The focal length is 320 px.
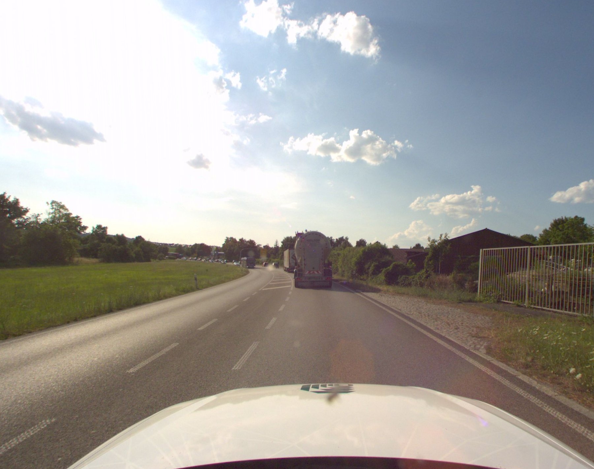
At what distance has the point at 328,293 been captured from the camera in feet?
54.4

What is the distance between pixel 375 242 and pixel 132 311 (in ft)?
78.0

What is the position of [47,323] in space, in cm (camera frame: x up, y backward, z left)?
(-253, -952, 702)

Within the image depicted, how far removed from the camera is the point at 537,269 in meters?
11.7

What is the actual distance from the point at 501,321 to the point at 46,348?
10772mm

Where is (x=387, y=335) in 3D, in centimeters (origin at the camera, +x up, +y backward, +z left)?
(-211, -648, -193)

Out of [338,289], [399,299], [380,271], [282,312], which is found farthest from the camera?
[380,271]

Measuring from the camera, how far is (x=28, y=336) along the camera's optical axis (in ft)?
25.4

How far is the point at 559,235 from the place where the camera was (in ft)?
202

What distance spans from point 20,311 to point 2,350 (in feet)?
21.4

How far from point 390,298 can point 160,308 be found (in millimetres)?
9582

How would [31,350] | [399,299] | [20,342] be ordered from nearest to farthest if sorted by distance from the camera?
[31,350] < [20,342] < [399,299]

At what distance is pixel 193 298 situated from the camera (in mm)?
15746

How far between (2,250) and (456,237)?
79800 mm

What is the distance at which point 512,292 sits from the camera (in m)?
13.5

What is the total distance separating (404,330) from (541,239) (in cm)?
8495

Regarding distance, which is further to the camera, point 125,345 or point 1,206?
point 1,206

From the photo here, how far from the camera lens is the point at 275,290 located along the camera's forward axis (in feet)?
61.5

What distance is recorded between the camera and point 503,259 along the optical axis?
15.4m

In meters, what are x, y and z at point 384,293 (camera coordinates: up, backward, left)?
(-3.11, -16.45, -4.68)

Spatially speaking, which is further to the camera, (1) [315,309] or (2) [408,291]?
(2) [408,291]

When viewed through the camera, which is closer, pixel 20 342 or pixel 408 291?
pixel 20 342

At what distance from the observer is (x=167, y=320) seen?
29.9ft
